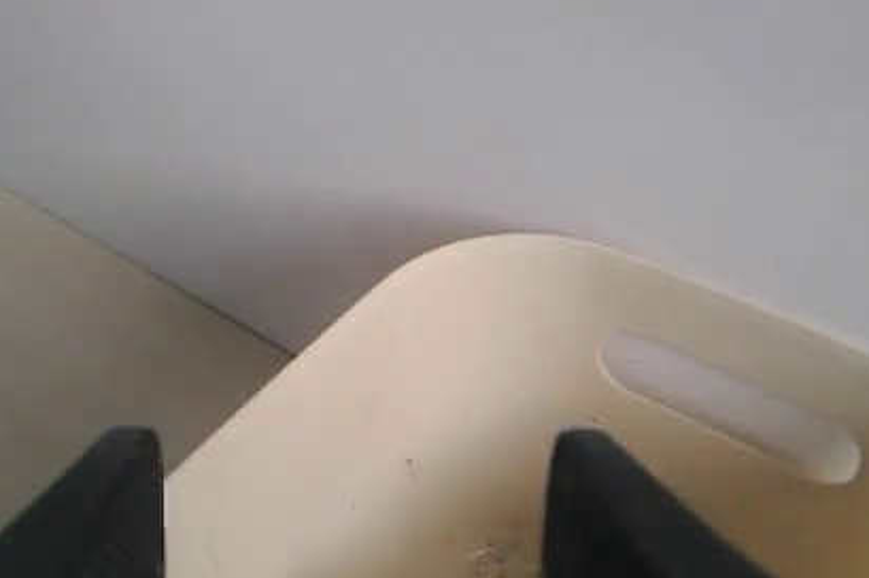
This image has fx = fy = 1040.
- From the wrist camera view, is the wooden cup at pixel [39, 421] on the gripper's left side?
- No wooden cup in view, so I can't say.
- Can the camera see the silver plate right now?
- no
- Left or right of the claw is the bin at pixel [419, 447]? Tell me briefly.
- I'd say right.
